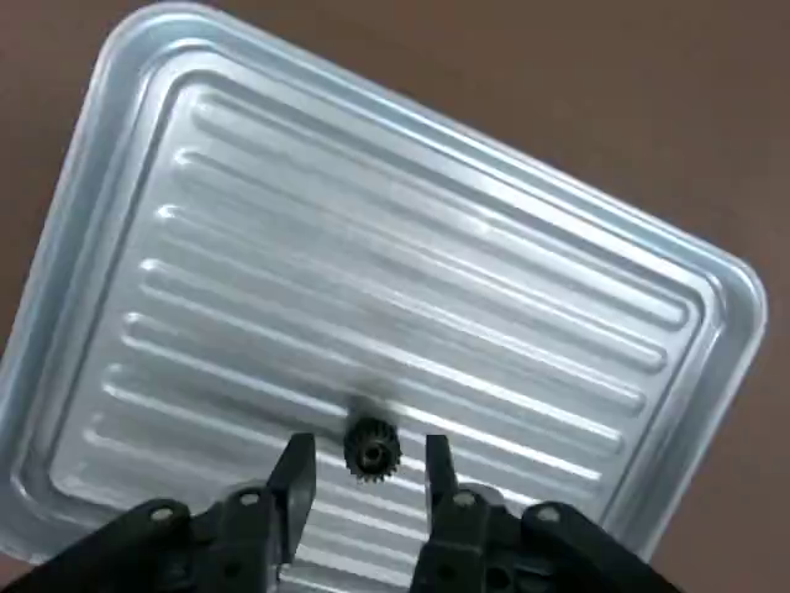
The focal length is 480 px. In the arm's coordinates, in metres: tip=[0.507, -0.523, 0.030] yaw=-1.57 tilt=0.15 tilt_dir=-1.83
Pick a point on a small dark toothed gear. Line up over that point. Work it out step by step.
Small dark toothed gear: pixel (372, 445)
Where the gripper would land: (367, 430)
Error right in the picture ≈ 0.001 m
Error up in the picture ≈ -0.005 m
Picture right, in the arm's axes = (cos(yaw), sin(yaw)) = (cos(-1.57), sin(-1.57)) = (0.001, -1.000)
Picture up, in the arm's axes = (-sin(yaw), cos(yaw)) = (1.000, 0.001)
Move = error right × picture right + error up × picture up = 0.001 × (0.001, -1.000) + (-0.005) × (1.000, 0.001) = (-0.005, -0.001) m
Goal = tip + move = (0.507, -0.523) + (-0.005, -0.001) = (0.502, -0.524) m
Distance to move = √((-0.005)² + (-0.001)²) = 0.005 m
Lined up before moving (within 0.02 m)? 0.005 < 0.02, so yes
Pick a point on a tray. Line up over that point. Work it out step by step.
Tray: pixel (280, 246)
Where the gripper would land: (367, 430)
Error right in the picture ≈ -0.029 m
Error up in the picture ≈ 0.068 m
Picture right, in the arm's axes = (cos(yaw), sin(yaw)) = (cos(-1.57), sin(-1.57)) = (0.001, -1.000)
Picture up, in the arm's axes = (-sin(yaw), cos(yaw)) = (1.000, 0.001)
Move = error right × picture right + error up × picture up = -0.029 × (0.001, -1.000) + 0.068 × (1.000, 0.001) = (0.068, 0.029) m
Goal = tip + move = (0.507, -0.523) + (0.068, 0.029) = (0.575, -0.494) m
Distance to move = √(0.068² + 0.029²) = 0.074 m
Lined up before moving (within 0.02 m)? 0.074 ≥ 0.02, so no
